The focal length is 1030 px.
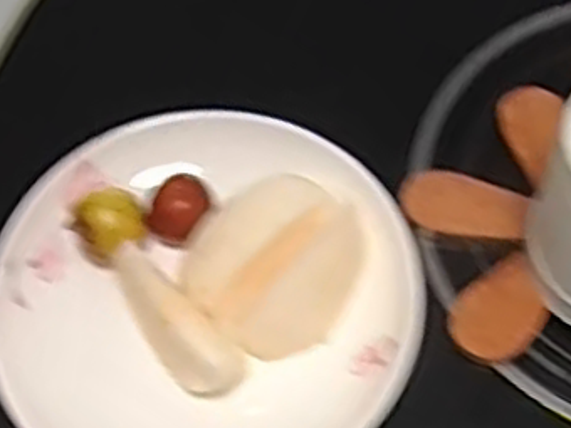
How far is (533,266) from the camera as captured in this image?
51.7 centimetres

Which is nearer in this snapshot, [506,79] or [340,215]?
[340,215]

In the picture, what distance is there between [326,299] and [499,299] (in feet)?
0.28

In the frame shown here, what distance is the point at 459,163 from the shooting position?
0.57m

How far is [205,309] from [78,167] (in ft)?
0.36

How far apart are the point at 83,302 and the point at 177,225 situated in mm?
63

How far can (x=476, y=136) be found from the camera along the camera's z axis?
1.899 feet

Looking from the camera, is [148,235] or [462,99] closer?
[148,235]

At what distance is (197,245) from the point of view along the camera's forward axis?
20.48 inches

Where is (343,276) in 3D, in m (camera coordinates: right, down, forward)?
(0.029, 0.031, 0.514)

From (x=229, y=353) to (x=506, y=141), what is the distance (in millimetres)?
197

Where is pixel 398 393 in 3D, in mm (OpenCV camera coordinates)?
(52, 82, 474)

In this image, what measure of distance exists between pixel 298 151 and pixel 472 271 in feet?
0.36

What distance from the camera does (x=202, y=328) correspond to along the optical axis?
1.557ft

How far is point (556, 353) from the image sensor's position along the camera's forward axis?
0.51m

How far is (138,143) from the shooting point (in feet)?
1.81

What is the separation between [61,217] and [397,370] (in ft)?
0.64

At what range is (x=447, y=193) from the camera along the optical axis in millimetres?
552

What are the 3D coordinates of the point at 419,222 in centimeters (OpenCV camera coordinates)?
(7.0, 0.4, 55.0)

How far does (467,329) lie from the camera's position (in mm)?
508

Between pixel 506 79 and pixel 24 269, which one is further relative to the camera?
pixel 506 79
